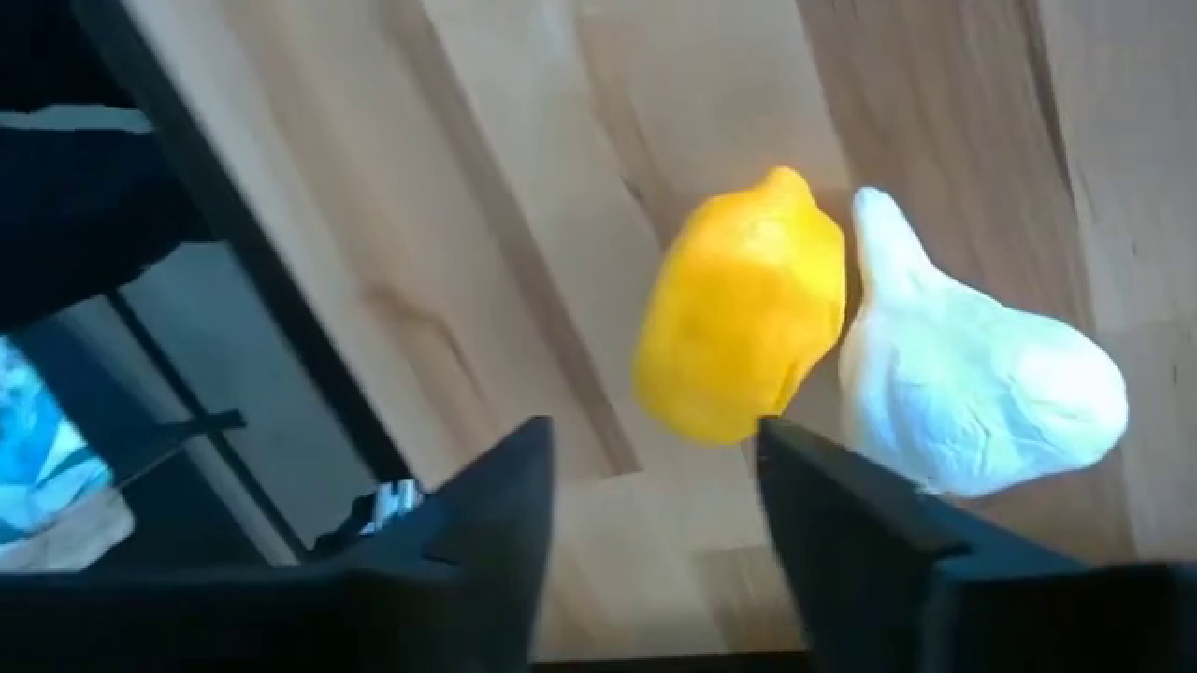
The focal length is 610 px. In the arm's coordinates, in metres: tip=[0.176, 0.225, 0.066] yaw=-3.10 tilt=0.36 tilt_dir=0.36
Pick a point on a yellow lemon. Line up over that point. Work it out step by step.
Yellow lemon: at (743, 309)
Where the gripper would land: (703, 366)
Error right in the image ≈ 0.007 m
Error up in the image ≈ 0.014 m
Image right, in the arm's axes = (cos(yaw), sin(yaw)) = (cos(-3.10), sin(-3.10)) = (-0.999, -0.042)
Image up, in the arm's axes = (-sin(yaw), cos(yaw)) = (0.042, -0.999)
Move = error right · image right + error up · image up = 0.007 · (-0.999, -0.042) + 0.014 · (0.042, -0.999) = (-0.006, -0.014) m
Target = tip + move = (0.176, 0.225) + (-0.006, -0.014) = (0.170, 0.211) m
Distance to move = √((-0.006)² + (-0.014)²) = 0.015 m
Lined up before the move (within 0.02 m)? 0.015 < 0.02, so yes
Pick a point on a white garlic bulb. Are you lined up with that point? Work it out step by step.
White garlic bulb: at (973, 376)
Where the gripper would land: (703, 366)
Error right in the image ≈ 0.050 m
Error up in the image ≈ 0.009 m
Image right, in the arm's axes = (cos(yaw), sin(yaw)) = (cos(-3.10), sin(-3.10)) = (-0.999, -0.042)
Image up, in the arm's axes = (-sin(yaw), cos(yaw)) = (0.042, -0.999)
Move = error right · image right + error up · image up = 0.050 · (-0.999, -0.042) + 0.009 · (0.042, -0.999) = (-0.050, -0.011) m
Target = tip + move = (0.176, 0.225) + (-0.050, -0.011) = (0.126, 0.214) m
Distance to move = √((-0.050)² + (-0.011)²) = 0.051 m
Lined up (within 0.02 m)? 0.051 ≥ 0.02, so no
